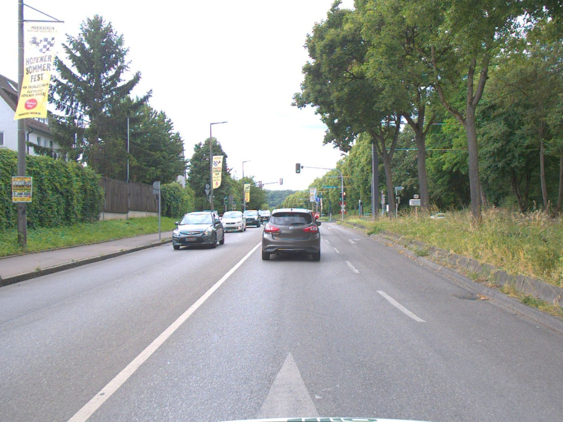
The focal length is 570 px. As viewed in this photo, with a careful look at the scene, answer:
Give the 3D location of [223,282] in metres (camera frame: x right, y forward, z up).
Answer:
(-1.20, 11.95, -1.42)

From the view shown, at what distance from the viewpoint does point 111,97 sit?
43122mm

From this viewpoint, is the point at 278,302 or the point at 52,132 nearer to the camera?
the point at 278,302

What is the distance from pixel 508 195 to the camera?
5347 centimetres

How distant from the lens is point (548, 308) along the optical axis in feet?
26.5

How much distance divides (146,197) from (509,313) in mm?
38802

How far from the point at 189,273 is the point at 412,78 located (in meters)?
11.1

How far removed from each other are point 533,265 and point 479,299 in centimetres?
123

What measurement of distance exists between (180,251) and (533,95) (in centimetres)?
2649

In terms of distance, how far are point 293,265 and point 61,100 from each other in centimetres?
3213

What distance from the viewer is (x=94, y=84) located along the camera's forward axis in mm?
42277

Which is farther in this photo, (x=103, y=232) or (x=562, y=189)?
(x=562, y=189)

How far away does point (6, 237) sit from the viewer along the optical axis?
20797 mm

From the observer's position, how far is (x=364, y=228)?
134 ft

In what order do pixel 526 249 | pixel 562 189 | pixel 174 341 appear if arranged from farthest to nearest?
pixel 562 189 > pixel 526 249 > pixel 174 341

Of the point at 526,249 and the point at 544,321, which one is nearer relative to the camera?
the point at 544,321

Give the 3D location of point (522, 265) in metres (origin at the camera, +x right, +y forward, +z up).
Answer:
(4.53, 10.55, -0.98)

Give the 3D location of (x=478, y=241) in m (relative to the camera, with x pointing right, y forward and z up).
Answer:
(5.02, 14.27, -0.73)

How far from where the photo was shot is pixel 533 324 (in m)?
7.69

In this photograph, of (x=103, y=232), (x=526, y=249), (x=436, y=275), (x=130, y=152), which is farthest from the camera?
(x=130, y=152)

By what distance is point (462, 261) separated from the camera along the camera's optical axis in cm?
1416

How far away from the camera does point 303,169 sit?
61.5 m

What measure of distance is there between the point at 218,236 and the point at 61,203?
810 centimetres
